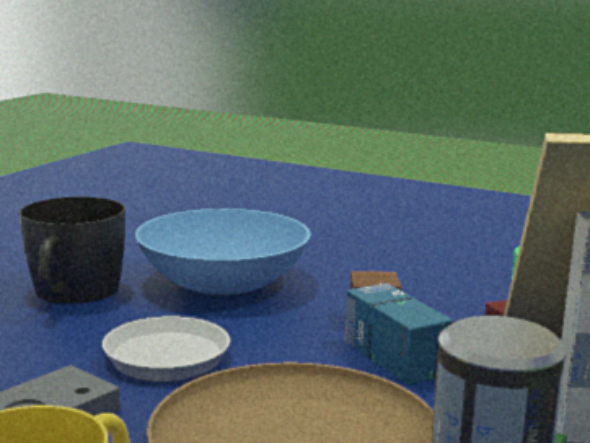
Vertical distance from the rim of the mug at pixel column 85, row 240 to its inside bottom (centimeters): 7.5
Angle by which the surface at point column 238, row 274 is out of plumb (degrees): 31
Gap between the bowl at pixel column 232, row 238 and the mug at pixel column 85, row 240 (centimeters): 1.0
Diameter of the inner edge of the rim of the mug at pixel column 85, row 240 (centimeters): 9.5
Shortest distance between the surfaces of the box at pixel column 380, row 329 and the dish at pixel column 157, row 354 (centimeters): 10.0
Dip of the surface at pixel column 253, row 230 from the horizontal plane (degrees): 58
